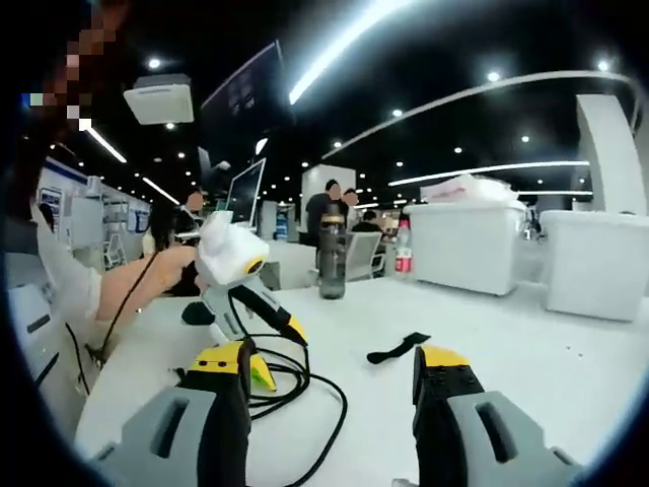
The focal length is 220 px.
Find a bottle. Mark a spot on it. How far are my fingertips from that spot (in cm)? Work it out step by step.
Where the fingertips would meet: at (353, 331), depth ≈ 12.8 cm
Bottle: at (332, 258), depth ≈ 55.8 cm
Forward = object depth - fingertip depth = 55.8 - 12.8 = 43.0 cm
Right of the fingertips ≈ -2.1 cm
Down from the fingertips ≈ -1.8 cm
Distance = √(forward² + right² + down²) = √(43.0² + (-2.1)² + (-1.8)²) = 43.1 cm
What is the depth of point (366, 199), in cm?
607.0
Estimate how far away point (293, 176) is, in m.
5.922
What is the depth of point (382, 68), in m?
2.052
